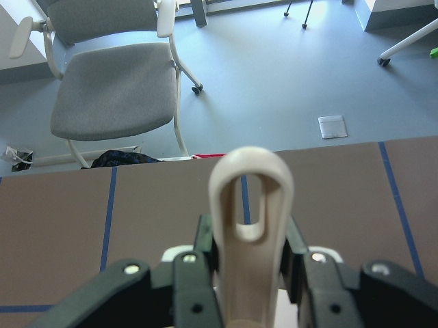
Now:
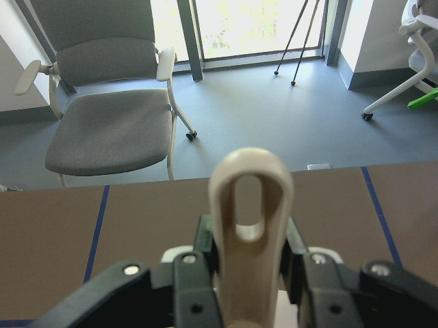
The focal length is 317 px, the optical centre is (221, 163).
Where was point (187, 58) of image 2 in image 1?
[188, 1]
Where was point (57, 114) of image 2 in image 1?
[57, 75]
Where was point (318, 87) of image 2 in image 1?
[332, 29]
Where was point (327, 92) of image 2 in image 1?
[341, 35]
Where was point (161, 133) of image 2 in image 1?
[166, 94]
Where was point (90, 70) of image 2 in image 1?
[86, 25]
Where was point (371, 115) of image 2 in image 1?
[388, 60]
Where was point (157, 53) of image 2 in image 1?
[156, 2]
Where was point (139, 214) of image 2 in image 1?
[149, 198]
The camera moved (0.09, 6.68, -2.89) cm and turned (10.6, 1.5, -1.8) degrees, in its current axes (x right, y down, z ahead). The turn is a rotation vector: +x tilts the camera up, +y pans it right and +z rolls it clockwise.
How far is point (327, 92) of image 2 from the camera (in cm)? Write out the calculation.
In image 1: (341, 35)
Lens distortion: small
With the camera's turn undone = (341, 35) rotated by (-10.6, -1.5, 1.8) degrees = (328, 103)
Parallax in y = 103 - 92 = 11 px
Pixels from centre = 103 - 163 = -60 px
Depth = (focal length × move down - pixels from centre × move ahead) / parallax = (317 × 6.68 - (-60) × (-2.89)) / 11 = (2117.56 - 173.4) / 11 = 1944.16 / 11 = 176.7 cm
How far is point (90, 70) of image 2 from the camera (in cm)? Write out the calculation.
In image 1: (86, 25)
Lens distortion: small
With the camera's turn undone = (86, 25) rotated by (-10.6, -1.5, 1.8) degrees = (88, 85)
Parallax in y = 85 - 70 = 15 px
Pixels from centre = 85 - 163 = -78 px
Depth = (focal length × move down - pixels from centre × move ahead) / parallax = (317 × 6.68 - (-78) × (-2.89)) / 15 = (2117.56 - 225.42) / 15 = 1892.14 / 15 = 126.1 cm
